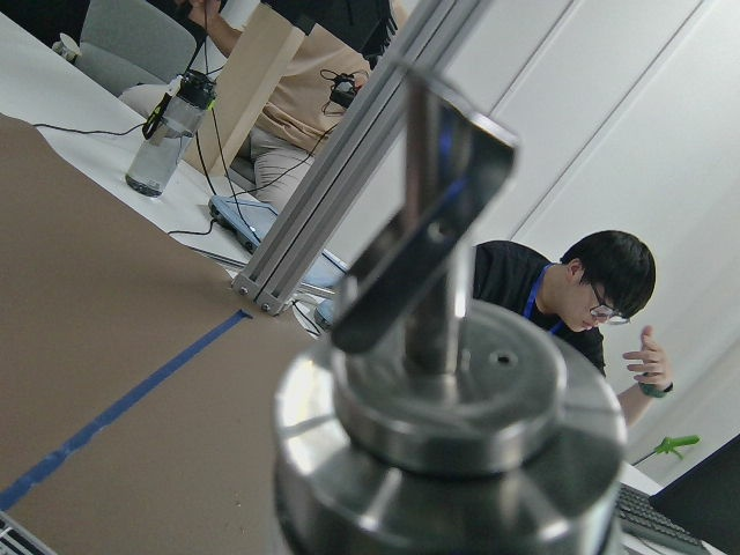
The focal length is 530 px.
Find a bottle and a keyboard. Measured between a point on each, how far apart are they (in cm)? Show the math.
Bottle: at (170, 127), depth ≈ 93.5 cm
Keyboard: at (641, 520), depth ≈ 102.1 cm
Offset across the image ≈ 113.4 cm
Depth offset = 102.1 - 93.5 = 8.6 cm
Total distance = sqrt(offset across the image^2 + depth offset^2) = sqrt(113.4^2 + 8.6^2) = 113.7 cm
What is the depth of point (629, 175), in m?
2.329
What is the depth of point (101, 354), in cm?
42.0
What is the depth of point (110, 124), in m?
1.170
